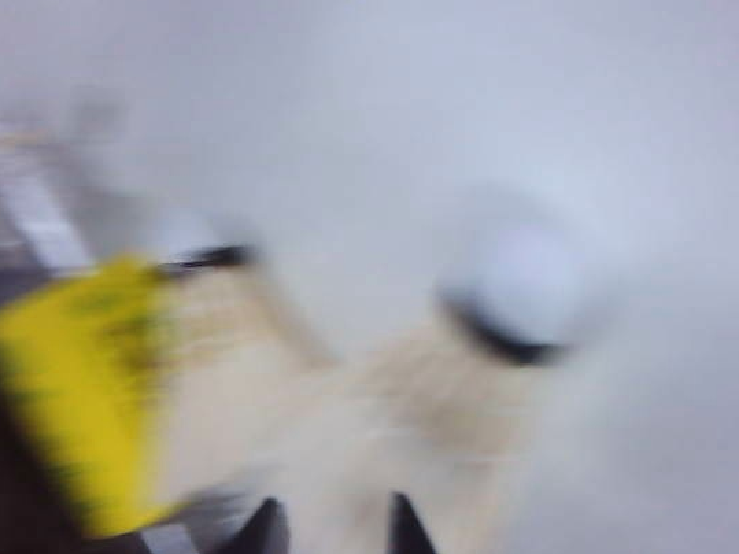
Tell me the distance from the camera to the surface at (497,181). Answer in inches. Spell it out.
five inches

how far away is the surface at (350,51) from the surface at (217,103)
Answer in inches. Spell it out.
two inches

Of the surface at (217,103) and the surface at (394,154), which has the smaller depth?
the surface at (394,154)

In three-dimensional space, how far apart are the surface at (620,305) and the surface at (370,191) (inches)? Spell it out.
three inches

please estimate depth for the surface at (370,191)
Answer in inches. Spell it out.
six inches

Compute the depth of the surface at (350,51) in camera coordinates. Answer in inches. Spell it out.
six inches

